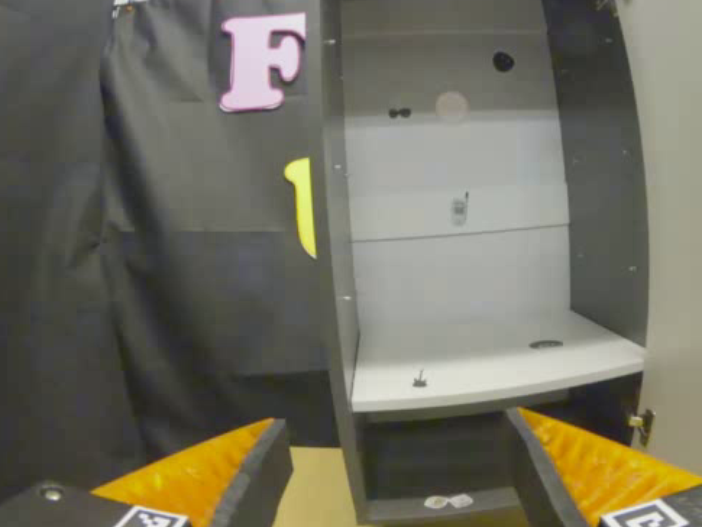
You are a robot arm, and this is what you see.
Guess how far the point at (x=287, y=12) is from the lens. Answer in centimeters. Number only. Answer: 125.8
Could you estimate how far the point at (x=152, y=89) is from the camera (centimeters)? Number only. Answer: 122.2
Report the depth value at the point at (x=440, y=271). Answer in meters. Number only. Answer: 0.857
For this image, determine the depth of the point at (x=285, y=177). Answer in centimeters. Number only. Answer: 125.5
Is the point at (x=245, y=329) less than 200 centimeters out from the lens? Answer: Yep
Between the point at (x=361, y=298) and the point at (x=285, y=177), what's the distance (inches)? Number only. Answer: 21.9
